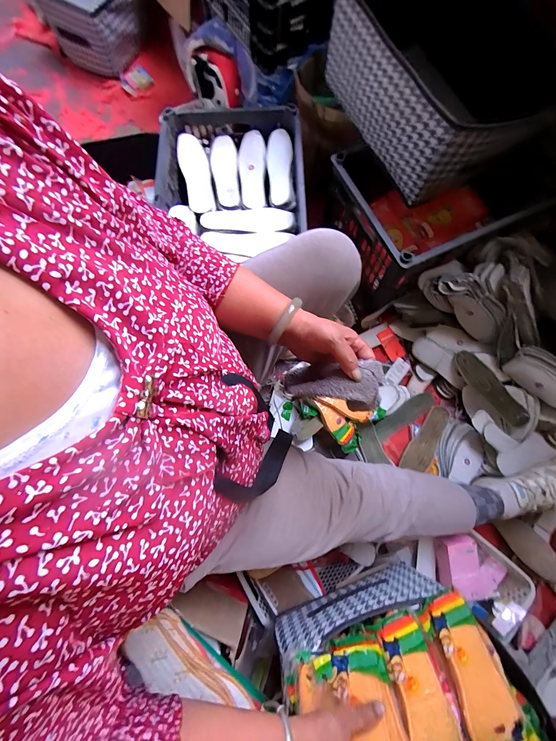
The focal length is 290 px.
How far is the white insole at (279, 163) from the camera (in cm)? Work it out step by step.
Edge pixels: (279, 128), (280, 207)
True span ≈ 20.2 cm
Span in the image = √((280 − 279)² + (207 − 128)²) = 79 px
Depth = focal length × true span / span in the image = 290 × 20.2 / 79 = 74.2 cm
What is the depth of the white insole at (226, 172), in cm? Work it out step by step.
Edge pixels: (221, 135), (227, 209)
True span ≈ 19.7 cm
Span in the image = √((227 − 221)² + (209 − 135)²) = 74 px
Depth = focal length × true span / span in the image = 290 × 19.7 / 74 = 77.2 cm
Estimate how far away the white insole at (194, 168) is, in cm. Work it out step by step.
Edge pixels: (185, 132), (205, 213)
True span ≈ 22.3 cm
Span in the image = √((205 − 185)² + (213 − 132)²) = 83 px
Depth = focal length × true span / span in the image = 290 × 22.3 / 83 = 77.9 cm
